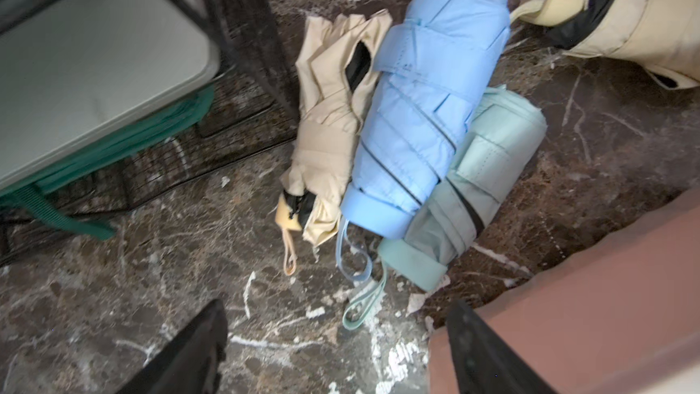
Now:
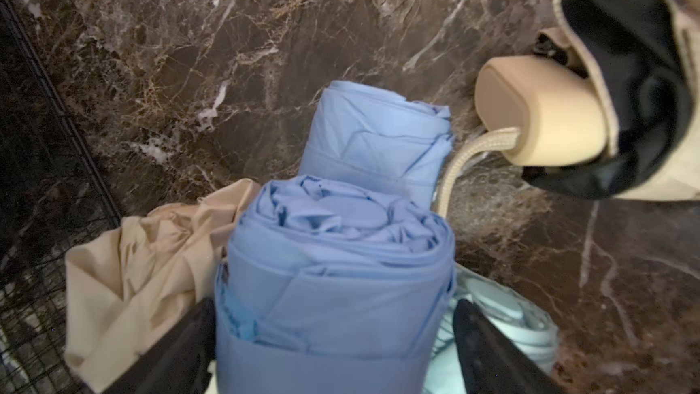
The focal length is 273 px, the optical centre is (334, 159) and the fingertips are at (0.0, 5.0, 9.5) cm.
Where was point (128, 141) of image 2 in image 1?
[298, 7]
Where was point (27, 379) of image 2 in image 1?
[182, 152]
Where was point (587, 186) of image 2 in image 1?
[572, 28]
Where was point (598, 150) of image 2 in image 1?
[579, 8]
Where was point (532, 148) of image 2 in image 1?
[548, 7]
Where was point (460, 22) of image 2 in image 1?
out of view
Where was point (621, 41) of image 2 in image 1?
out of view
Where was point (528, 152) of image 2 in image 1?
[546, 10]
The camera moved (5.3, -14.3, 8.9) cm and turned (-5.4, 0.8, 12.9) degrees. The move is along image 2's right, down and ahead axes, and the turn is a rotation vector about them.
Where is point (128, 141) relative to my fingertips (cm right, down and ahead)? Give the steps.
Same point in image 1: (298, 7)
Lens distortion: small, but non-square pixels can throw off triangulation
Depth ≈ 16.7 cm
Right of the camera = (x − centre x) × depth / focal length = (128 − 334) × 16.7 / 273 = -12.6 cm
Down from the camera = (y − centre y) × depth / focal length = (141 − 159) × 16.7 / 273 = -1.1 cm
From the fingertips = (right, down, depth) − fingertips = (-12.6, -1.1, 16.7) − (0.0, 5.0, 9.5) = (-12.6, -6.1, 7.2) cm
Would closing now pinch that exact spot? no
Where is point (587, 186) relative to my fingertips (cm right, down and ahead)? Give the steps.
Same point in image 1: (572, 28)
Lens distortion: small
Without the rotation = (572, 28) rotated by (5.4, -0.8, -12.9) degrees = (540, -57)
Disparity in y = -57 − 186 = -243 px
Pixels from centre = -57 − 159 = -216 px
Depth = (focal length × move down − pixels from centre × move ahead) / disparity = (273 × (-14.3) − (-216) × 8.9) / (-243) = (-3903.9 − (-1922.4)) / (-243) = -1981.5 / (-243) = 8.2 cm
Right of the camera = (x − centre x) × depth / focal length = (587 − 334) × 8.2 / 273 = 7.6 cm
Down from the camera = (y − centre y) × depth / focal length = (186 − 159) × 8.2 / 273 = 0.8 cm
From the fingertips = (right, down, depth) − fingertips = (7.6, 0.8, 8.2) − (0.0, 5.0, 9.5) = (7.6, -4.2, -1.3) cm
Would closing now pinch that exact spot? no
